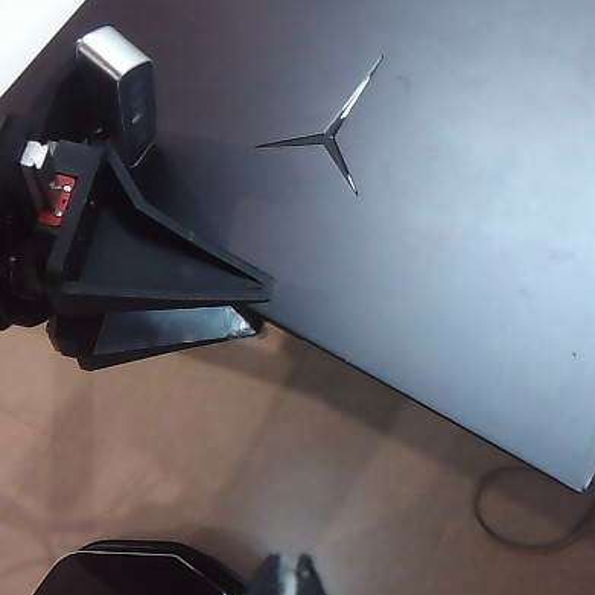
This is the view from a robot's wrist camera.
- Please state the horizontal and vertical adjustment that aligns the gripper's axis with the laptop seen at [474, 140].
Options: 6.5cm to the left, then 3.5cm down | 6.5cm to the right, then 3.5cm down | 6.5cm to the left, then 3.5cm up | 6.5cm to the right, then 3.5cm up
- 6.5cm to the right, then 3.5cm down
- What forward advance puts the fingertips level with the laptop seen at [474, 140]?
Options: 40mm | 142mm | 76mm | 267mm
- 267mm
